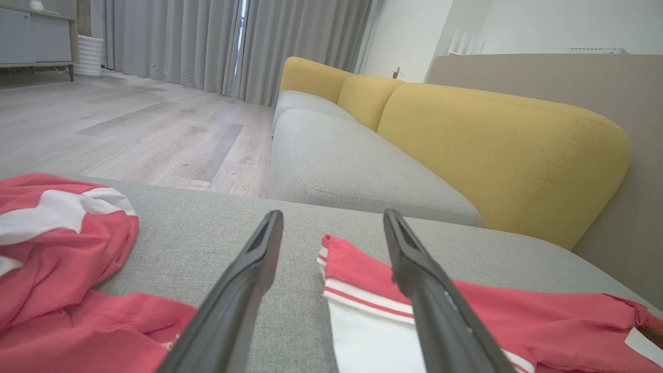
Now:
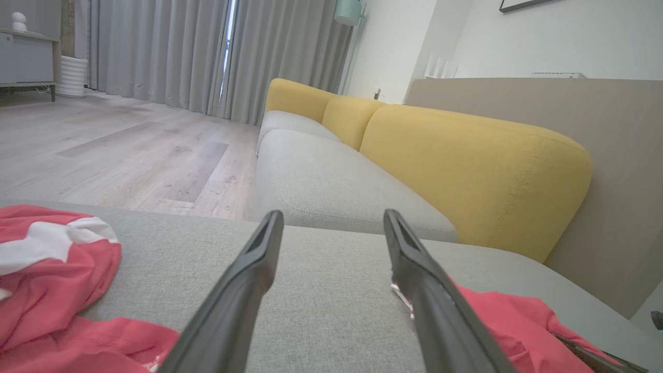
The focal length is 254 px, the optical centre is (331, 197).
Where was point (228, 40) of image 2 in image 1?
[242, 18]
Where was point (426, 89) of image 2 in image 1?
[450, 67]
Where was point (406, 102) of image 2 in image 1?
[427, 81]
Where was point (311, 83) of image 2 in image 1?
[326, 61]
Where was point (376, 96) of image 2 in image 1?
[395, 75]
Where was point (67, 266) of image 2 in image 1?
[80, 236]
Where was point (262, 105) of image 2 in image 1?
[277, 85]
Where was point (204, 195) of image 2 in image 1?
[220, 175]
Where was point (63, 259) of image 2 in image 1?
[76, 229]
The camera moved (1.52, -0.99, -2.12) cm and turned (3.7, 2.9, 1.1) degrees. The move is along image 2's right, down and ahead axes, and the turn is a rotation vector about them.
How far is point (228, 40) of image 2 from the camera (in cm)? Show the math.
Match in image 1: (242, 18)
Lens distortion: small
Corrected for the turn = (242, 18) rotated by (-3.7, -2.9, -1.1) degrees = (228, 40)
Shift in x = 228 − 228 = 0 px, too small to triangulate
Depth by eye ≈ 298.8 cm
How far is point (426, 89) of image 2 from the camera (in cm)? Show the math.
Match in image 1: (450, 67)
Lens distortion: small
Corrected for the turn = (450, 67) rotated by (-3.7, -2.9, -1.1) degrees = (429, 88)
Shift in x = 429 − 426 = 3 px, too small to triangulate
Depth by eye ≈ 164.3 cm
